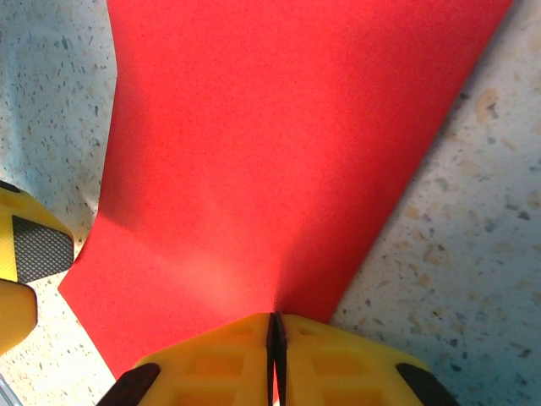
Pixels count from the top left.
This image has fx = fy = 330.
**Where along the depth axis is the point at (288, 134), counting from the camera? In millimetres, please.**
Looks like 79 mm.

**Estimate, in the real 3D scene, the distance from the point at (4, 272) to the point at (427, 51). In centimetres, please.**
Estimated: 15.7 cm.

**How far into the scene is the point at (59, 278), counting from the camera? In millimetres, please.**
Approximately 166 mm.

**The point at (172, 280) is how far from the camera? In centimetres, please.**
Roughly 11.4 cm from the viewpoint.

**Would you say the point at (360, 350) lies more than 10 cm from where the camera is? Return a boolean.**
false

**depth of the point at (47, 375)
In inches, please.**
Its depth is about 8.0 in.

